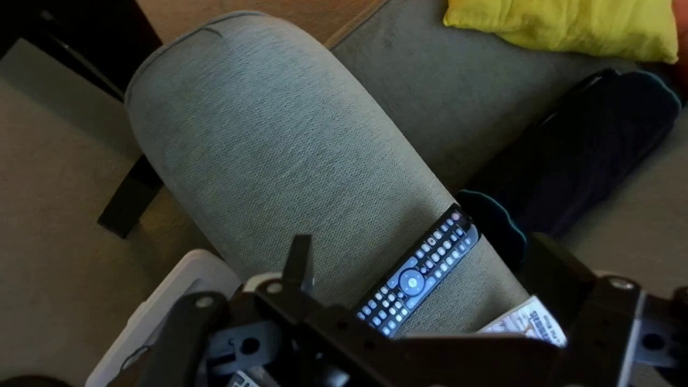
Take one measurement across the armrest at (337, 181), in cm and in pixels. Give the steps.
Physical size ≈ 26.8 cm
Endpoints: (232, 267), (400, 131)
Apparent size = sqrt((400 - 232)^2 + (267 - 131)^2) = 216 px
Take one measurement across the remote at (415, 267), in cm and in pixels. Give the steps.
Physical size ≈ 4.7 cm
Endpoints: (402, 255), (435, 287)
Apparent size = sqrt((435 - 402)^2 + (287 - 255)^2) = 46 px
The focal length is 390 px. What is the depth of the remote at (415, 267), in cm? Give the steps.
Distance from the camera = focal length * physical size / apparent size = 390 * 4.7 / 46 = 39.8 cm
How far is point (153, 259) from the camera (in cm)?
102.1
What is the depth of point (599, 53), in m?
0.715
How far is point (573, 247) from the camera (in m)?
0.606
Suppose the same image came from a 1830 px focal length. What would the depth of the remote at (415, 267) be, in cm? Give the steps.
Distance from the camera = focal length * physical size / apparent size = 1830 * 4.7 / 46 = 187.0 cm
